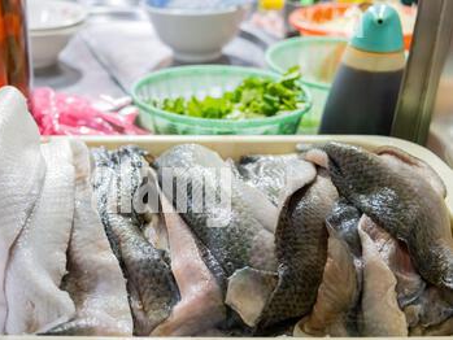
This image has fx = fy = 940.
(1) Kindly provide the distance between the soy sauce bottle near (367, 77) and the white ceramic bowl near (49, 44).
Solution: 17.6 inches.
(2) How much farther into the scene does the white ceramic bowl near (49, 44) lie than the soy sauce bottle near (367, 77)?
Solution: 9.2 inches.
(3) The point at (353, 186) or the green plastic bowl near (203, 88), farther from camera?
Solution: The green plastic bowl near (203, 88).
(4) what is distance between the point at (216, 129) and the green plastic bowl near (203, 88)
Solution: 7.3 inches.
(5) Along the viewing direction, how far away is the chopped vegetable in bowl near (243, 100)?
Solution: 44.6 inches.
(6) So how far away from us is the point at (216, 129) in this picture?
Solution: 41.2 inches.
(7) Along the viewing direction, how far away is the point at (220, 29)?
Solution: 50.3 inches.
(8) If you stretched a string from the point at (220, 29) straight to the chopped vegetable in bowl near (243, 100), how long would it be?
Solution: 7.3 inches.
